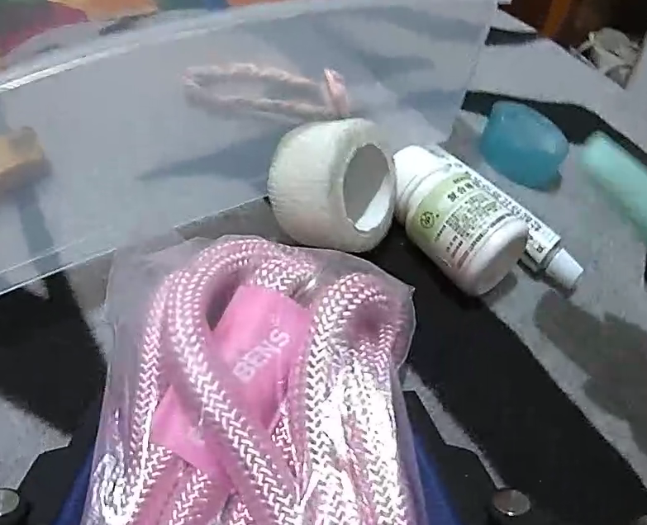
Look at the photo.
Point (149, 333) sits 10.2 cm from the camera.
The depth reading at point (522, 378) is 14.3 cm.
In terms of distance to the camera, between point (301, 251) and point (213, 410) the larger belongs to point (301, 251).
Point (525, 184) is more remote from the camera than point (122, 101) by 9.0 cm.
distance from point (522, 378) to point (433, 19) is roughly 11.7 cm
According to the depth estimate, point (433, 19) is 15.2 cm from the camera.
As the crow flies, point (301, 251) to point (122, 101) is 5.9 cm.
